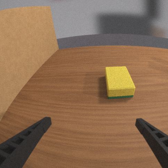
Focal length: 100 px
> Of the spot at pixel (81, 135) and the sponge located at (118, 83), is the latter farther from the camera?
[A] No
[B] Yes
B
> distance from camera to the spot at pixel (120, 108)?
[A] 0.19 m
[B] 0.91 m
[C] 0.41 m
A
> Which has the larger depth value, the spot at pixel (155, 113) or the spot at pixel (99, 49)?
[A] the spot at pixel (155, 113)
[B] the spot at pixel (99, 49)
B
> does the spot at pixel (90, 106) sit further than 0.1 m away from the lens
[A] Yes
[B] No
A
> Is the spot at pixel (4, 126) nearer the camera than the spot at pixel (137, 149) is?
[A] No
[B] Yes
A
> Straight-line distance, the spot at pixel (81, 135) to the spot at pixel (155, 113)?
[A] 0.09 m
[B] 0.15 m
B
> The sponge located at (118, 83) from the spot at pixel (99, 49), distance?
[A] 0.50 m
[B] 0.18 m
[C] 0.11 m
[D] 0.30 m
D
